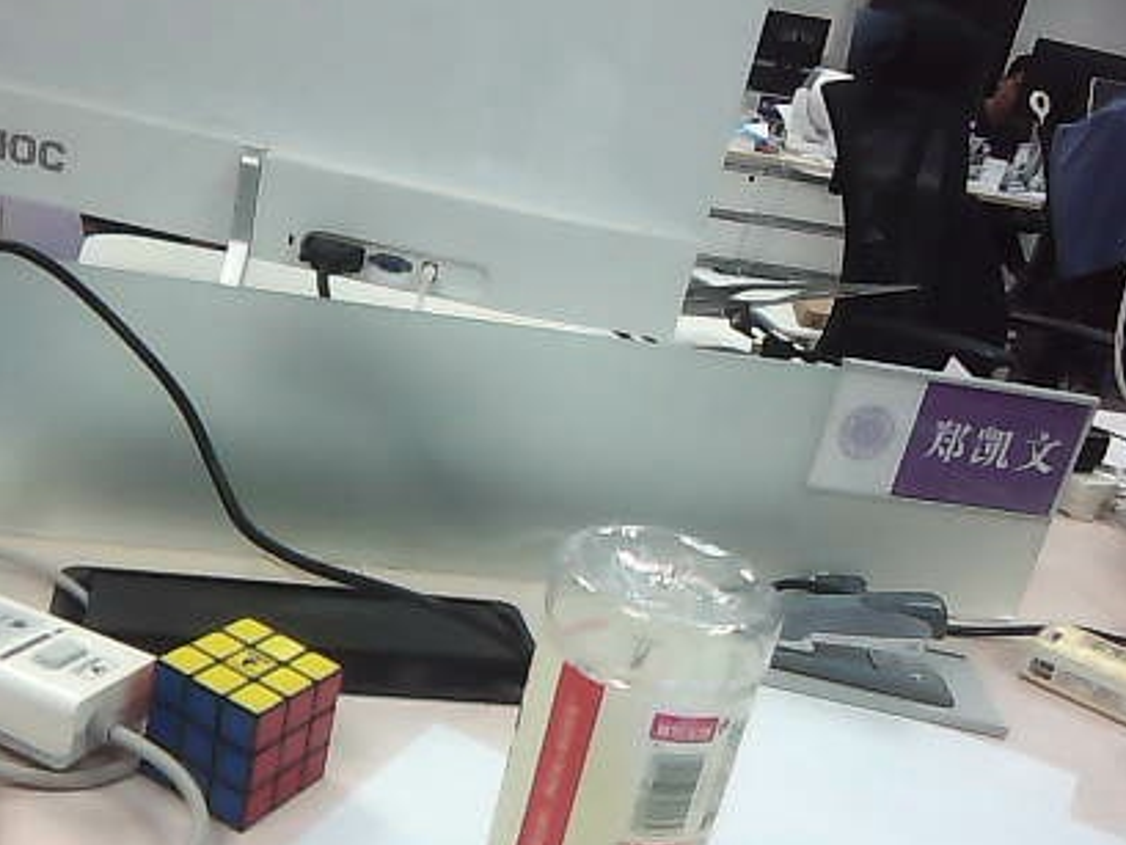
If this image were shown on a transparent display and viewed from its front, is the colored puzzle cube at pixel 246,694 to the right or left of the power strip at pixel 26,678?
Right.
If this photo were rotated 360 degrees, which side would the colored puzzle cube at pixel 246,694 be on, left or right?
Left.
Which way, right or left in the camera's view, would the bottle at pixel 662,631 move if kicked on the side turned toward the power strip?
Right.
